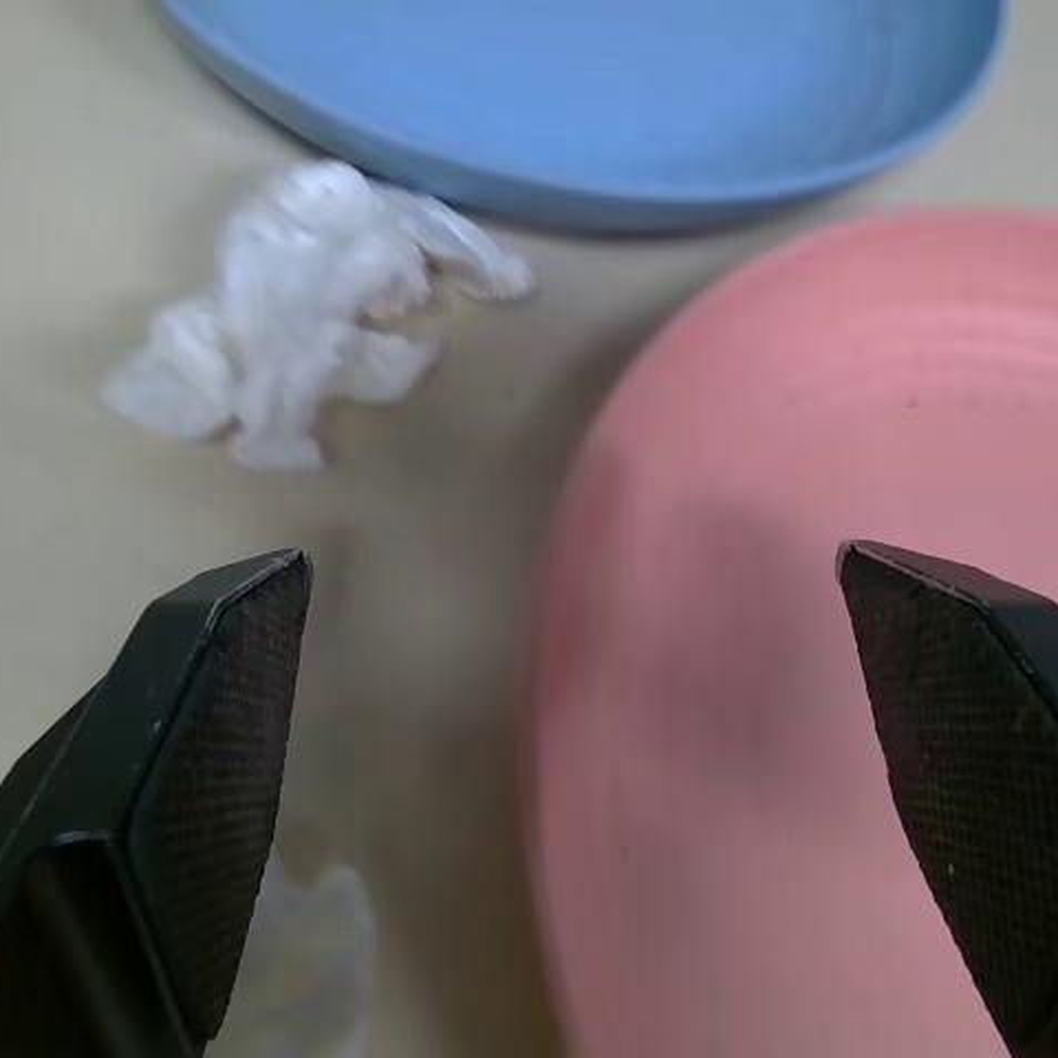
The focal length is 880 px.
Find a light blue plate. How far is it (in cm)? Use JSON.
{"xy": [827, 109], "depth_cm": 19.3}
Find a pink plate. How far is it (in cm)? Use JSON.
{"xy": [968, 386], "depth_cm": 16.3}
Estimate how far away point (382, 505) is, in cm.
13.6
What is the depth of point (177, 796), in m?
0.064
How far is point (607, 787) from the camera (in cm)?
11.1
